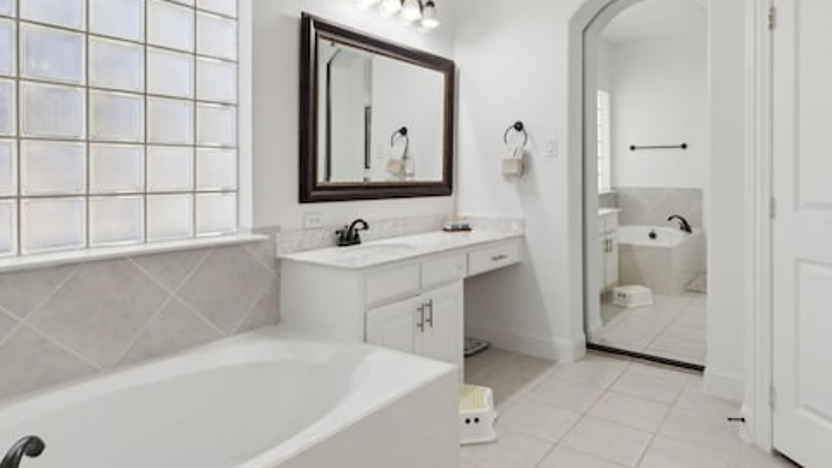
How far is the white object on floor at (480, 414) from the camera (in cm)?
225.2
